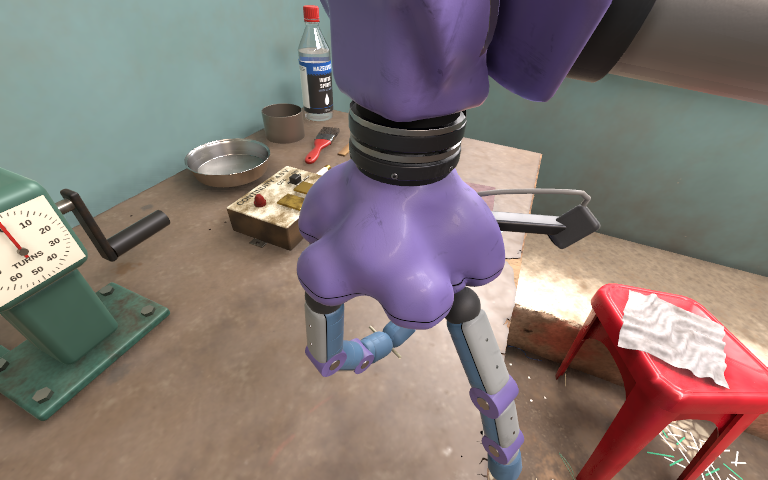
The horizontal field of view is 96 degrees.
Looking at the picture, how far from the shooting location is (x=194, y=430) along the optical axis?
12.58 inches

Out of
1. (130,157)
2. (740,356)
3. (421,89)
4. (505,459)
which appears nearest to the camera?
(421,89)

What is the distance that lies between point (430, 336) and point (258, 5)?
816mm

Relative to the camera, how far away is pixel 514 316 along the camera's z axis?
115.4 centimetres

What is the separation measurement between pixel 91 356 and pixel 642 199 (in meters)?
1.602

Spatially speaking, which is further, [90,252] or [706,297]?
[706,297]

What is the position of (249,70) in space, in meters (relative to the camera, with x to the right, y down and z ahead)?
(-0.316, -0.398, 0.811)

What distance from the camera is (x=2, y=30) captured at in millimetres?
433

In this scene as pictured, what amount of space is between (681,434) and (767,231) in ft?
2.512

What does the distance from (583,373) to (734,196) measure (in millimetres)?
789

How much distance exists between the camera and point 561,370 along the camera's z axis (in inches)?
43.81

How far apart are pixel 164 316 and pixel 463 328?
0.372 metres

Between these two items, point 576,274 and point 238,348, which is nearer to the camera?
point 238,348

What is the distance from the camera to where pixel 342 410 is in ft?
1.112

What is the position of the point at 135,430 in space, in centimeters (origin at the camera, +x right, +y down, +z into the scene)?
(-22.8, 17.5, 31.7)

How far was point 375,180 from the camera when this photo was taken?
0.176 m

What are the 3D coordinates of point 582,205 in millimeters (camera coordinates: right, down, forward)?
(116, -20, 202)

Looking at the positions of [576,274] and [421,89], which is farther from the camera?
[576,274]

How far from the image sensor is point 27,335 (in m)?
0.330

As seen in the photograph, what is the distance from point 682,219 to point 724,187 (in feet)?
0.514

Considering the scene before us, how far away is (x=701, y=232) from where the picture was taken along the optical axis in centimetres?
127.8

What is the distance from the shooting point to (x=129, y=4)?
55.0cm

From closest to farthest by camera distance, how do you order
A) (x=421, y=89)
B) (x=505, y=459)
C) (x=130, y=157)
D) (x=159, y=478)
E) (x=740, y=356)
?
(x=421, y=89) < (x=505, y=459) < (x=159, y=478) < (x=130, y=157) < (x=740, y=356)
